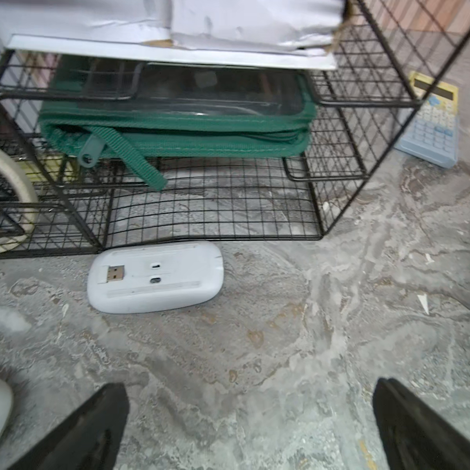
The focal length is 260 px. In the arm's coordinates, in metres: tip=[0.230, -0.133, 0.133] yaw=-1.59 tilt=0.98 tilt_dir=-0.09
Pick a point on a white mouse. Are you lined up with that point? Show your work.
White mouse: at (156, 277)
Where the gripper would land if lowered straight down: (234, 392)
Error right in the picture ≈ -0.065 m
Error up in the picture ≈ 0.075 m
Picture right, in the arm's axes = (cos(yaw), sin(yaw)) = (cos(-1.59), sin(-1.59)) = (-0.019, -1.000)
Picture up, in the arm's axes = (-sin(yaw), cos(yaw)) = (1.000, -0.019)
Move = error right × picture right + error up × picture up = -0.065 × (-0.019, -1.000) + 0.075 × (1.000, -0.019) = (0.076, 0.064) m
New position = tip + move = (0.230, -0.133) + (0.076, 0.064) = (0.306, -0.069) m
Length of the move = √(0.076² + 0.064²) = 0.099 m
Lined up (within 0.02 m)? 0.099 ≥ 0.02, so no
